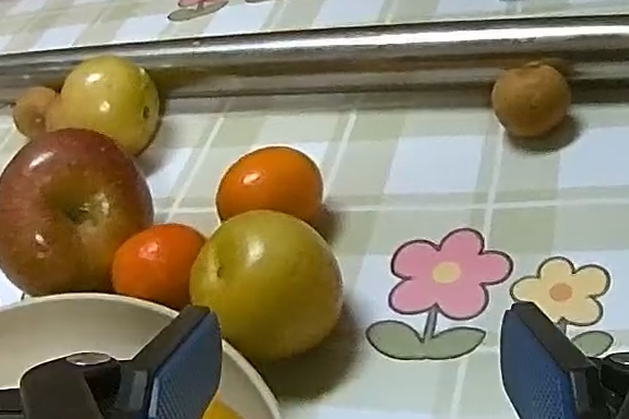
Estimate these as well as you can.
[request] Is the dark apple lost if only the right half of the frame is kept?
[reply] Yes
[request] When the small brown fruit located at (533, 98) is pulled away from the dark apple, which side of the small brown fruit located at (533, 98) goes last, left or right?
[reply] Left
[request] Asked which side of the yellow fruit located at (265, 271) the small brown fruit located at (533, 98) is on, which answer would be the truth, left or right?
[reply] Right
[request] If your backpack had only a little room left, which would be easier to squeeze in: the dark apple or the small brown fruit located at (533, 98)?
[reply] The small brown fruit
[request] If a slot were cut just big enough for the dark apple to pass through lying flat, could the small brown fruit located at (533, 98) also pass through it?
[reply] Yes
